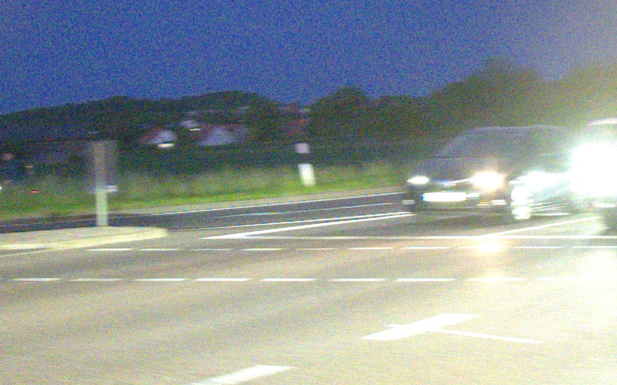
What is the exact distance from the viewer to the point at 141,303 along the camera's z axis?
15.7 meters

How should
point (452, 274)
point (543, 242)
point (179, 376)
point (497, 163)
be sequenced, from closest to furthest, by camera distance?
point (179, 376), point (452, 274), point (543, 242), point (497, 163)

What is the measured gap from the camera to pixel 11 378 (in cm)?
1131

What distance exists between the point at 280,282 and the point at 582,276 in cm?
299

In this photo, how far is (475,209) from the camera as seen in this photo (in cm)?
2585

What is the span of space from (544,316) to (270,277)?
15.4 ft

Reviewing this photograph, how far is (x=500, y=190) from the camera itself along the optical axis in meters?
25.8

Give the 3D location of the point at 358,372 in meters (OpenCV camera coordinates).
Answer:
(0.32, 1.13, 11.05)

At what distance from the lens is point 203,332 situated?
1350 centimetres

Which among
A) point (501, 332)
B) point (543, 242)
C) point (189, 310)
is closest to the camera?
point (501, 332)

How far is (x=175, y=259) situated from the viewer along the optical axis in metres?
20.7

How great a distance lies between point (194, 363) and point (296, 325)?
6.99 feet

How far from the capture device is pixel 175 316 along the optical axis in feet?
47.9

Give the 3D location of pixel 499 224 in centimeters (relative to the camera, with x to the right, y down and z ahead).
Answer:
(286, 48, 2611)

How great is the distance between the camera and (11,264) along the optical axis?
20.2 metres

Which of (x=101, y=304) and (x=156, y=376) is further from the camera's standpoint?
(x=101, y=304)

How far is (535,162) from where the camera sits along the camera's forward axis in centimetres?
2610

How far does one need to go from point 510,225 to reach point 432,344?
45.4 ft

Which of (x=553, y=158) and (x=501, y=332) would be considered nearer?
(x=501, y=332)

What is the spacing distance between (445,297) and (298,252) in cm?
581

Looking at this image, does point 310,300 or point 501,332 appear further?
point 310,300

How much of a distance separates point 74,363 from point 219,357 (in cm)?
100

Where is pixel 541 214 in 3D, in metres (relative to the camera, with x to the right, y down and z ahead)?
(3.54, 0.33, 26.51)
